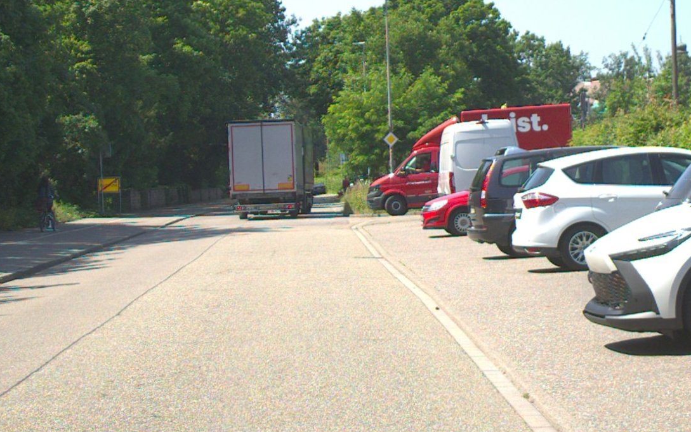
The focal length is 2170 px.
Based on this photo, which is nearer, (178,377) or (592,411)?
(592,411)

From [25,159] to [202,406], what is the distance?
61049mm

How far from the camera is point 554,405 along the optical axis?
1429cm

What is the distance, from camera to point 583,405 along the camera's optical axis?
1427 centimetres

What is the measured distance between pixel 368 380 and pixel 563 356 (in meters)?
2.17

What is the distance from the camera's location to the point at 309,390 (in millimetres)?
15212

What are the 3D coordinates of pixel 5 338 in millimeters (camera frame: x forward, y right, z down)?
(21056, -3291, 1175)

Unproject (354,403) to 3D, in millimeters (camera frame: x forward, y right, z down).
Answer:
(14366, 60, 1230)

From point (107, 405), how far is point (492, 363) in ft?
13.3

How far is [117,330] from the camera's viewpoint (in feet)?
69.4

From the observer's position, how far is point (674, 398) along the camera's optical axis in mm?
14070

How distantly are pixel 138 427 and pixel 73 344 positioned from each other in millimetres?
6734

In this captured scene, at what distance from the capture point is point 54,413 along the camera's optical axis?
45.5ft

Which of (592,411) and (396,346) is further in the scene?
(396,346)

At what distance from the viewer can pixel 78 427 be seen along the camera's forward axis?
13.2 meters

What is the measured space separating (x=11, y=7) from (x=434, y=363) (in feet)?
166

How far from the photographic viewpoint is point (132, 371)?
16.7 m

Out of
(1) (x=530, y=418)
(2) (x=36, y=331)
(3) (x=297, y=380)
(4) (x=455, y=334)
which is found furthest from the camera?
(2) (x=36, y=331)

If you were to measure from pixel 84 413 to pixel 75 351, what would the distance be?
5030mm

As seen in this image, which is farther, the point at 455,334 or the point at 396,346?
the point at 455,334

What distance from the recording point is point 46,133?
232 feet

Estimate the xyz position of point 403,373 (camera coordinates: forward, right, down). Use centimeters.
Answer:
(1634, 44, 118)

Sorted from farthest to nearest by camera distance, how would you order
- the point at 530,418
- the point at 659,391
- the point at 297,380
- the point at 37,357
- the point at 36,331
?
the point at 36,331, the point at 37,357, the point at 297,380, the point at 659,391, the point at 530,418
